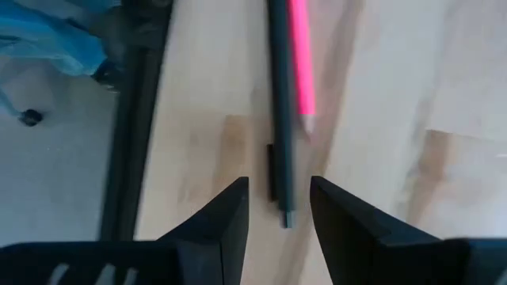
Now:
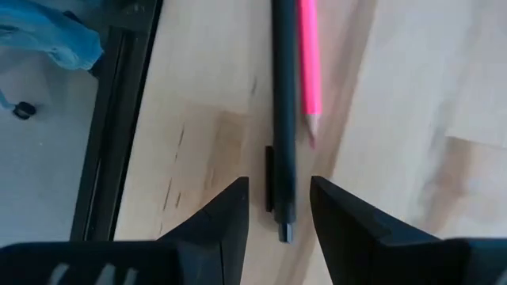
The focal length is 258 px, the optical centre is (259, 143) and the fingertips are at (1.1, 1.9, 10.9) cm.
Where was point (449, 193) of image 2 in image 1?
[429, 179]
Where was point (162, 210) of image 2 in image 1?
[177, 204]
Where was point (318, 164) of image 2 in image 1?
[313, 159]
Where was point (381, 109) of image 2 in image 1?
[368, 108]
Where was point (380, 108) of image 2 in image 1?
[367, 107]
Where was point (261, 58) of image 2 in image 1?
[259, 64]
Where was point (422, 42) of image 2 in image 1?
[403, 44]
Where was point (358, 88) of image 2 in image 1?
[347, 89]
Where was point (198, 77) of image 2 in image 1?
[204, 85]
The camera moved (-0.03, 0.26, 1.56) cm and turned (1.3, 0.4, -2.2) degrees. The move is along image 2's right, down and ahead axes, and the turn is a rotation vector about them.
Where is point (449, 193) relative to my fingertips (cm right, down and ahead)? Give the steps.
In image 1: (429, 179)
Lens distortion: small
Corrected for the turn = (429, 179) rotated by (-1.3, -0.4, 2.2) degrees = (425, 191)
Parallax in x = 425 − 449 = -24 px
Pixels from centre = 425 − 259 = 166 px
Depth = (focal length × move right − pixels from centre × move ahead) ÷ parallax = (258 × (-0.03) − 166 × 1.56) ÷ (-24) = (-7.74 − 258.96) ÷ (-24) = -266.7 ÷ (-24) = 11.1 cm
Right of the camera = (x − centre x) × depth ÷ focal length = (449 − 259) × 11.1 ÷ 258 = 8.2 cm
Down from the camera = (y − centre y) × depth ÷ focal length = (193 − 143) × 11.1 ÷ 258 = 2.2 cm
From the fingertips = (right, down, depth) − fingertips = (8.2, 2.2, 11.1) − (1.1, 1.9, 10.9) = (7.1, 0.3, 0.2) cm
Between the fingers? no
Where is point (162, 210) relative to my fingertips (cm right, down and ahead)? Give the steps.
In image 1: (177, 204)
Lens distortion: small
Corrected for the turn = (177, 204) rotated by (-1.3, -0.4, 2.2) degrees = (172, 207)
Parallax in x = 172 − 162 = 10 px
Pixels from centre = 172 − 259 = -87 px
Depth = (focal length × move right − pixels from centre × move ahead) ÷ parallax = (258 × (-0.03) − (-87) × 1.56) ÷ 10 = (-7.74 − (-135.72)) ÷ 10 = 127.98 ÷ 10 = 12.8 cm
Right of the camera = (x − centre x) × depth ÷ focal length = (162 − 259) × 12.8 ÷ 258 = -4.8 cm
Down from the camera = (y − centre y) × depth ÷ focal length = (210 − 143) × 12.8 ÷ 258 = 3.3 cm
From the fingertips = (right, down, depth) − fingertips = (-4.8, 3.3, 12.8) − (1.1, 1.9, 10.9) = (-5.9, 1.4, 1.9) cm
Between the fingers? no
